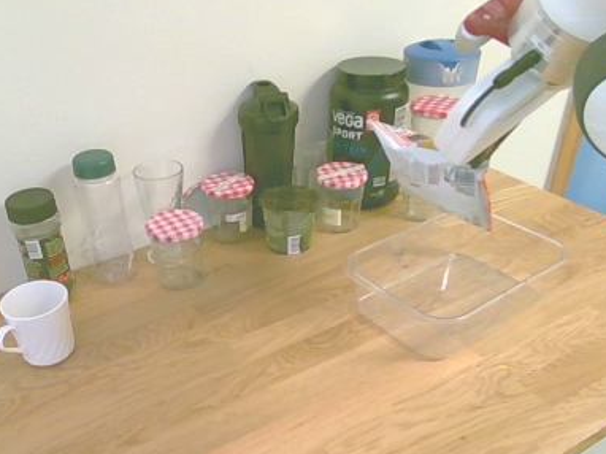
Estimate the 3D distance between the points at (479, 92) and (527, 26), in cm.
5.6
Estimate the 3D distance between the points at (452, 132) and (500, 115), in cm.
4.2
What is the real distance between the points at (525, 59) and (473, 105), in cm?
5.3
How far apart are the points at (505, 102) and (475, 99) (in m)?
0.022
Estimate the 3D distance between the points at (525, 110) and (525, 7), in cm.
9.1
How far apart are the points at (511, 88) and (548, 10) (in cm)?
5.9
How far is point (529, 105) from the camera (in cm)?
52.9
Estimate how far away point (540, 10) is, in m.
0.457
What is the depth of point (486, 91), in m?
0.474
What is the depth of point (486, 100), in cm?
47.8
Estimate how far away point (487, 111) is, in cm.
48.9
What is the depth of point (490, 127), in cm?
49.5
